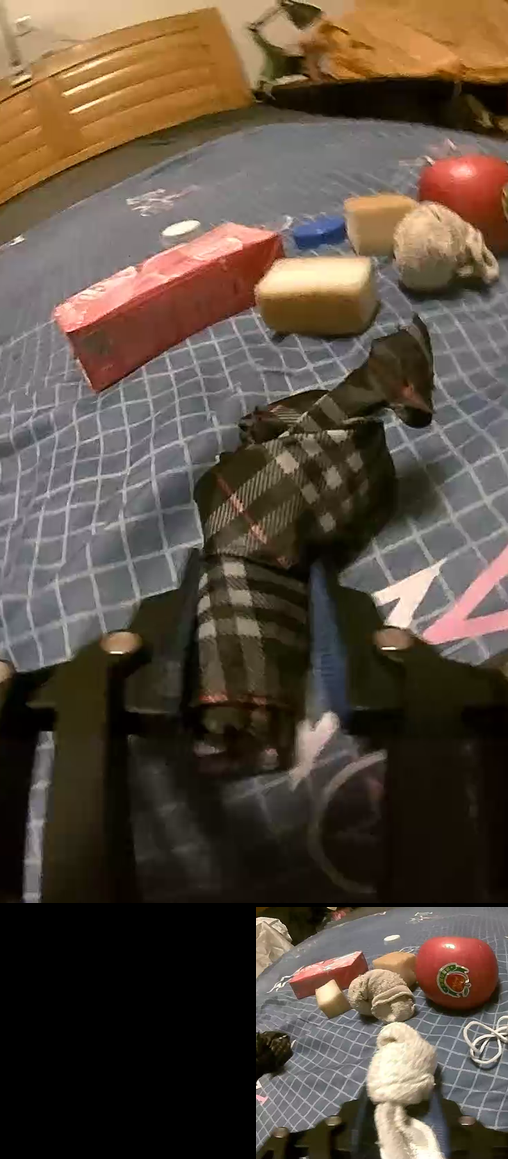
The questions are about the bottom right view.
Q: Estimate the distance between the camera and the white rolled sock at <403, 1069>.
A: 9.7 centimeters.
Q: Distance of the grey sock at <382, 994> relative to the spot at pixel <288, 1001>?
A: 24.0 centimeters.
Q: Camera distance of the grey sock at <382, 994>?
A: 16.0 centimeters.
Q: In this picture, how far from the camera is the spot at pixel <448, 1067>?
A: 12.2 centimeters.
Q: depth from camera for the spot at pixel <346, 930>
A: 68.5 centimeters.
Q: Estimate the camera's range to the spot at pixel <489, 986>.
A: 13.2 centimeters.
